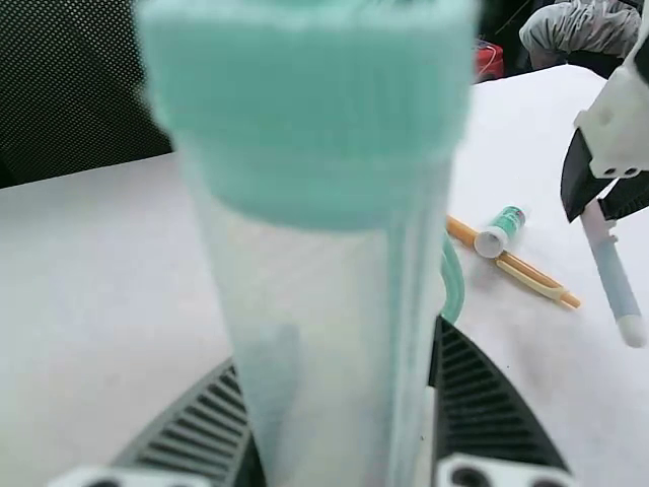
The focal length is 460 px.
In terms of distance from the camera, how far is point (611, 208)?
0.262 m

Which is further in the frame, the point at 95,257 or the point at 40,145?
the point at 40,145

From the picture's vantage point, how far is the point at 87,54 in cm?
48.0

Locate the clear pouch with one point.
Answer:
(315, 303)

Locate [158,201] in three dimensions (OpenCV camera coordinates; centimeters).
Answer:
(-14.9, -4.0, 41.1)

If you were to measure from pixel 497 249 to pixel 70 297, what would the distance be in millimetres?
307

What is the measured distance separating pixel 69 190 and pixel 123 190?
5.3 centimetres

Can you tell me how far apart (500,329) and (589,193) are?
0.316ft

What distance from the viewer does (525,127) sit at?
48.0cm

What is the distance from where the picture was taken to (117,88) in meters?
0.514

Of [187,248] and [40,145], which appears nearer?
[187,248]

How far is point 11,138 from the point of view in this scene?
1.659ft

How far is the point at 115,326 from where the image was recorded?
0.307m

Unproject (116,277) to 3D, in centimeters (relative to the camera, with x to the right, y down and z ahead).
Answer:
(-15.5, 2.3, 34.1)

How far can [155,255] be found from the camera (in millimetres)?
358

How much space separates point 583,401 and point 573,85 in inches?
17.40

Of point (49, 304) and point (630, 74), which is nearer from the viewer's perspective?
point (630, 74)

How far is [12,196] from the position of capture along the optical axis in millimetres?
429
